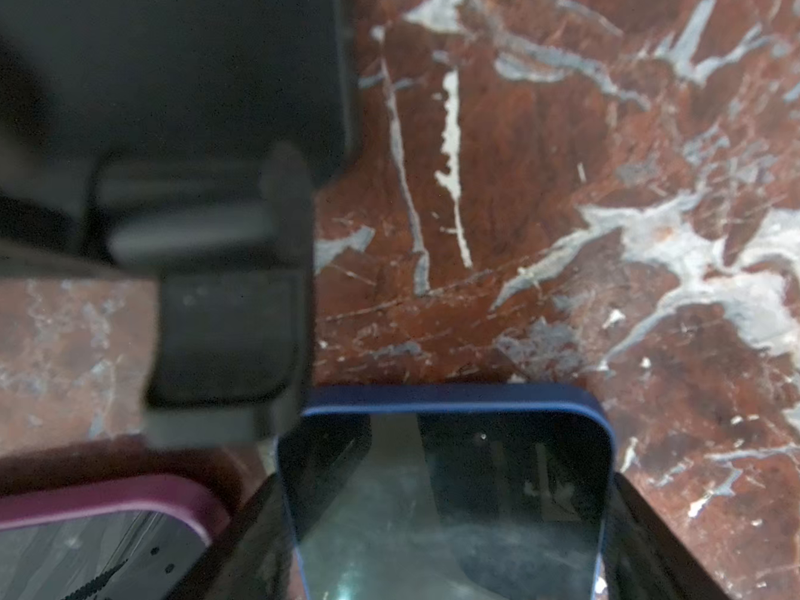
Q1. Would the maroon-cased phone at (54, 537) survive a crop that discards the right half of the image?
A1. yes

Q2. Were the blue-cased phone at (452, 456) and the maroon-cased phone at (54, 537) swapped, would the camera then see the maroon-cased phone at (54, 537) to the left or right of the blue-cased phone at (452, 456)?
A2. right

